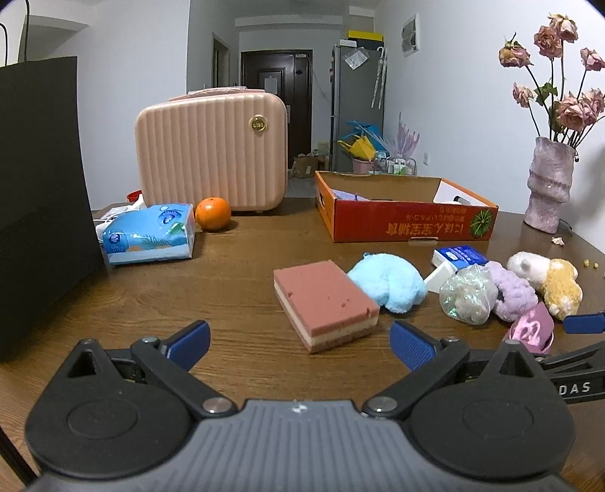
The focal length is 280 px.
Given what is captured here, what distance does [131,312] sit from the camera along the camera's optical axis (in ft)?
0.908

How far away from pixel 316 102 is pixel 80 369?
16.031 ft

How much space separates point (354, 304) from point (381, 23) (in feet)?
11.501

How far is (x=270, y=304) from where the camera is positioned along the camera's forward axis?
0.994 ft

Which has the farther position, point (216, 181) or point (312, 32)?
point (312, 32)

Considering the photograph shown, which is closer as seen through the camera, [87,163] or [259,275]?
[259,275]

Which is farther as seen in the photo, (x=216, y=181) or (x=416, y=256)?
(x=216, y=181)

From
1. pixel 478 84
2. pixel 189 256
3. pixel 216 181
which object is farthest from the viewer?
pixel 478 84

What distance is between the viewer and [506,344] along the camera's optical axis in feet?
0.263

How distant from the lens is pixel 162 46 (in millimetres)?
1953

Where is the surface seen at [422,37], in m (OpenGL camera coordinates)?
(0.901, 1.594, -1.490)

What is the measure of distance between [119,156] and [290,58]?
123.18 inches

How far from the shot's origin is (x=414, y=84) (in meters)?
1.833

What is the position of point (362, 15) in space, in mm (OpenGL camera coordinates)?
(790, 3071, -2636)

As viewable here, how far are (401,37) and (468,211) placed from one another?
2470 mm

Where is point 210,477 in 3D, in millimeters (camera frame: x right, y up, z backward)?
(-16, -39, -36)

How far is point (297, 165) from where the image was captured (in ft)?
13.684

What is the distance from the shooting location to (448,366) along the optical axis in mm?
75

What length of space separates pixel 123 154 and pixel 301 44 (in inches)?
129.19

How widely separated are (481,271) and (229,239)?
36.8 cm

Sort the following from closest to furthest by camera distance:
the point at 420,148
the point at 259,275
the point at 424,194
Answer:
the point at 259,275, the point at 424,194, the point at 420,148

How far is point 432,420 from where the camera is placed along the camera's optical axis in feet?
0.162

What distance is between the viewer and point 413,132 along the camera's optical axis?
6.463 ft
